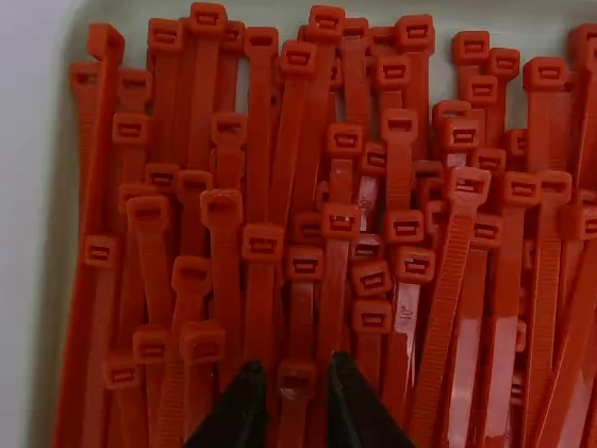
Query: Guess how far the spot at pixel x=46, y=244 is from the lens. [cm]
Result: The camera is 10.8cm from the spot at pixel x=46, y=244.
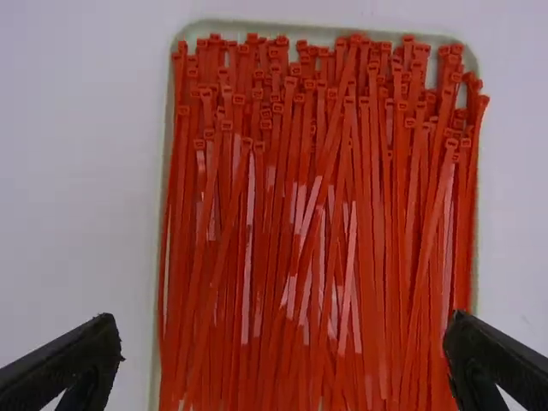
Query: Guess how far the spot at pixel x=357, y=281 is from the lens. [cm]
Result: The camera is 26.8cm from the spot at pixel x=357, y=281.
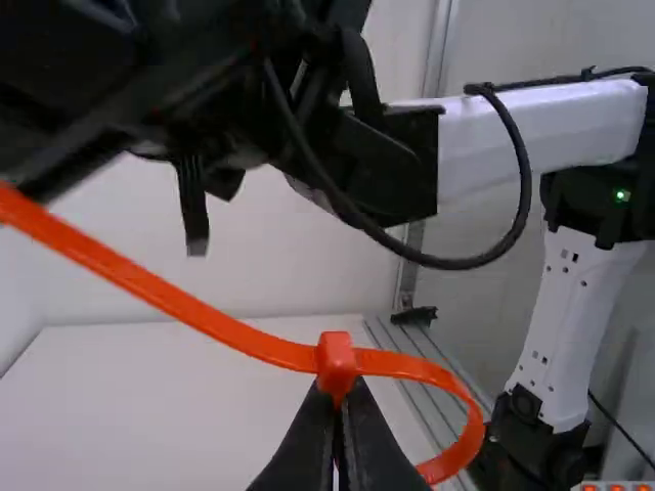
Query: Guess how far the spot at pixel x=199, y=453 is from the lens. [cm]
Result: The camera is 54.8cm from the spot at pixel x=199, y=453.
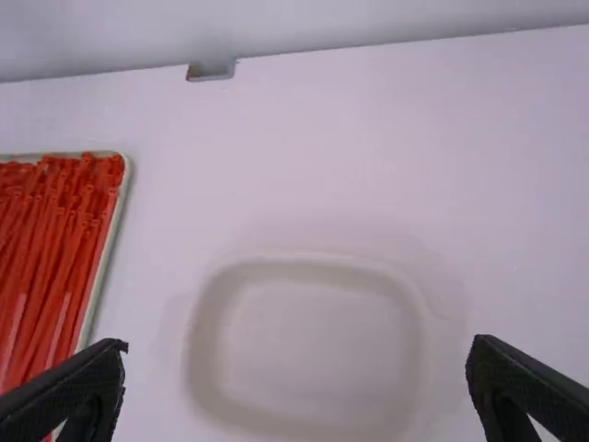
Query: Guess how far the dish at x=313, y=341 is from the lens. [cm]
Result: The camera is 30.6cm from the dish at x=313, y=341.
